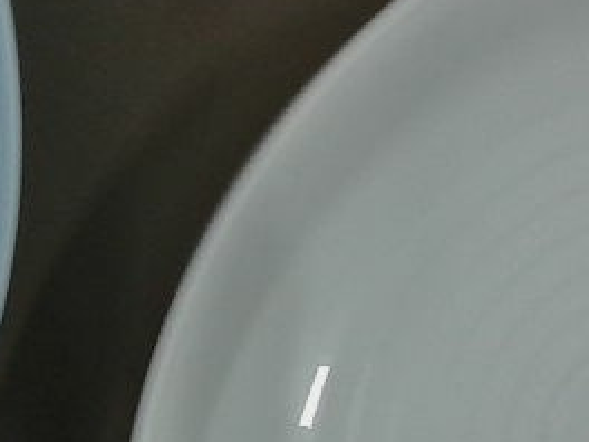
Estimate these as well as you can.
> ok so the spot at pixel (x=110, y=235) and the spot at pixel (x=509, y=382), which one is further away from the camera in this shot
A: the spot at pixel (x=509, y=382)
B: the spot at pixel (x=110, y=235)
A
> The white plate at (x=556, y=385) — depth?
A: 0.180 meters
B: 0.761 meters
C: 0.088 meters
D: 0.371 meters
A
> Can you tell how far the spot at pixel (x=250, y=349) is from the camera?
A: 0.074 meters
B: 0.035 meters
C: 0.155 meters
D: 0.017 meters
C
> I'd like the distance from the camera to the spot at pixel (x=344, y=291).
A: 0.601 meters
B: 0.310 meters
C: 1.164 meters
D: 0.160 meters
D
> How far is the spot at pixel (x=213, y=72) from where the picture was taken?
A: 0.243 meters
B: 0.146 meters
B
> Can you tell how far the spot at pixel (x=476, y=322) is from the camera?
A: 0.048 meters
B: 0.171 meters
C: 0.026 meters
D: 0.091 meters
B
